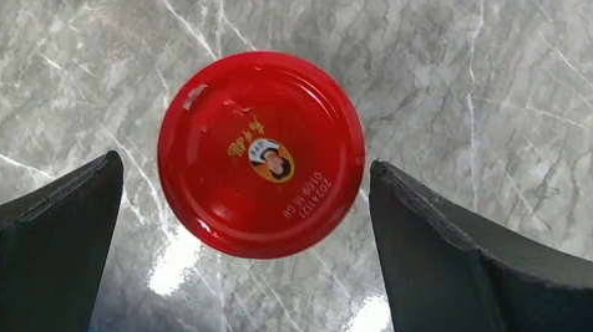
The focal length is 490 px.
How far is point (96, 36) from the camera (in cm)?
29.7
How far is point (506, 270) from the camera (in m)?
0.068
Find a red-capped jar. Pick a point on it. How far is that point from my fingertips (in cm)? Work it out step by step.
Where the fingertips would meet: at (244, 169), depth ≈ 14.9 cm
Red-capped jar: at (260, 146), depth ≈ 15.3 cm
Forward = object depth - fingertip depth = 15.3 - 14.9 = 0.4 cm
Right of the fingertips ≈ 0.5 cm
Down from the fingertips ≈ -0.7 cm
Straight-line distance = √(forward² + right² + down²) = √(0.4² + 0.5² + (-0.7)²) = 0.9 cm
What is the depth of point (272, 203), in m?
0.151
